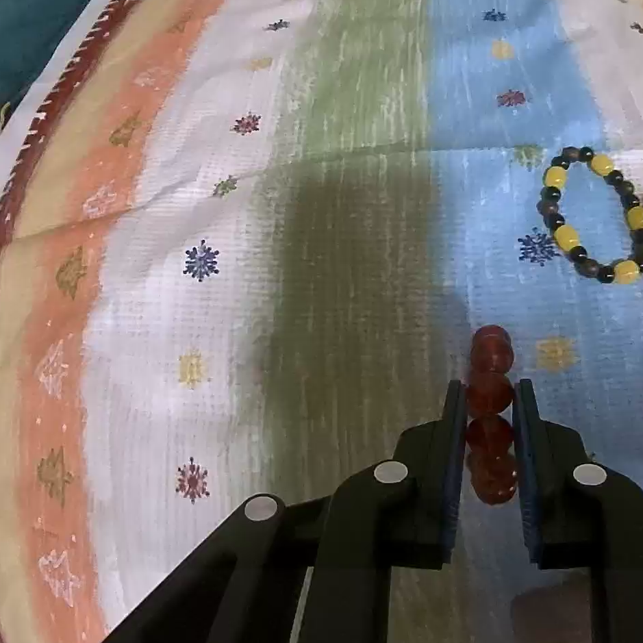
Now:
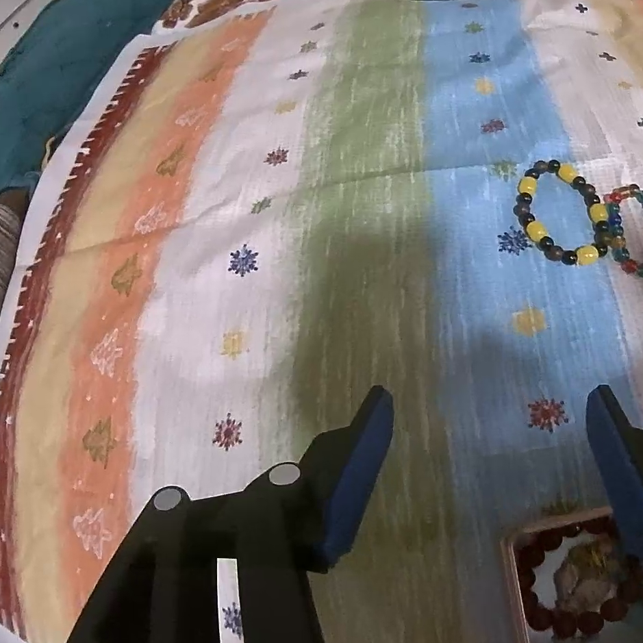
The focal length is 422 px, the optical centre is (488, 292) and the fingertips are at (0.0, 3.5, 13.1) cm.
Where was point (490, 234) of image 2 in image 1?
[510, 238]
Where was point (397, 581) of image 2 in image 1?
out of view
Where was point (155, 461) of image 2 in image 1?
[114, 507]
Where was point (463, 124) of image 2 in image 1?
[477, 94]
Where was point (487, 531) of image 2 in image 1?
[506, 609]
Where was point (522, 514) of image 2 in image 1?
[551, 595]
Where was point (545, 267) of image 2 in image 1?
[575, 284]
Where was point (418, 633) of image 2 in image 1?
out of view
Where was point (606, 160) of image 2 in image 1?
out of view
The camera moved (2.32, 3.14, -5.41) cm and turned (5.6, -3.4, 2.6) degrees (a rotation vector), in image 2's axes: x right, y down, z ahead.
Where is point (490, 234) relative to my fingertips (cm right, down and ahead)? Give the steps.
In image 1: (510, 238)
Lens distortion: small
With the camera's turn undone = (510, 238) rotated by (-5.6, 3.4, -2.6) degrees = (533, 278)
Disparity in y = 278 - 234 = 44 px
Pixels from centre = 278 - 292 = -14 px
Depth = (focal length · move down - pixels from centre · move ahead) / disparity = (422 · 3.14 - (-14) · (-5.41)) / 44 = (1325.08 - 75.74) / 44 = 1249.34 / 44 = 28.4 cm
Right of the camera = (x - centre x) · depth / focal length = (490 - 488) · 28.4 / 422 = 0.1 cm
Down from the camera = (y - centre y) · depth / focal length = (234 - 292) · 28.4 / 422 = -3.9 cm
From the fingertips = (right, down, depth) - fingertips = (0.1, -3.9, 28.4) - (0.0, 3.5, 13.1) = (0.1, -7.4, 15.3) cm
Is that point where the fingertips would close? no
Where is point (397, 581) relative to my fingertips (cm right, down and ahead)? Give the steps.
In image 1: out of view, so can't triangulate
Depth by eye ≈ 17.4 cm
Right of the camera ≈ -4.6 cm
Down from the camera ≈ 14.6 cm
From the fingertips = (right, down, depth) - fingertips = (-4.6, 14.6, 17.4) - (0.0, 3.5, 13.1) = (-4.6, 11.1, 4.3) cm
Is that point where the fingertips would close? no
